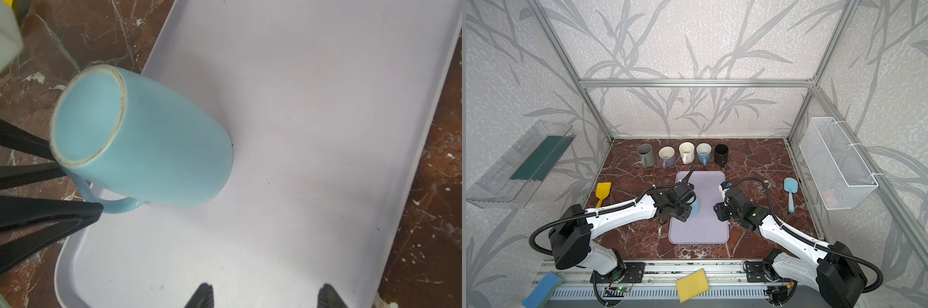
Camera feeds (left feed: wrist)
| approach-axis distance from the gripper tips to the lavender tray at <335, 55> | 15.6 cm |
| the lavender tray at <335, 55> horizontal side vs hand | right |
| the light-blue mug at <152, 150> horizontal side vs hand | left |
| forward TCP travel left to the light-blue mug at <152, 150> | 6.6 cm |
